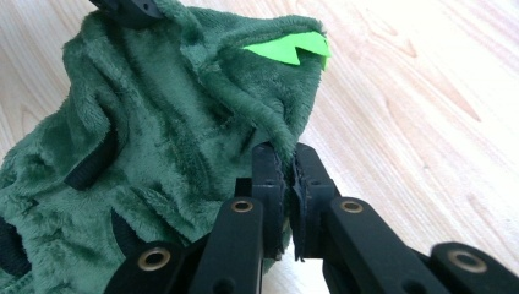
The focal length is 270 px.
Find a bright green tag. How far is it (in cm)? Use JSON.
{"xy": [276, 49], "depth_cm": 10.9}
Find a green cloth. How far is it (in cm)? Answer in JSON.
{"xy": [195, 99], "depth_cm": 12.5}
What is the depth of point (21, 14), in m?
0.22
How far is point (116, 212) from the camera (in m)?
0.11
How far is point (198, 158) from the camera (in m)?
0.12
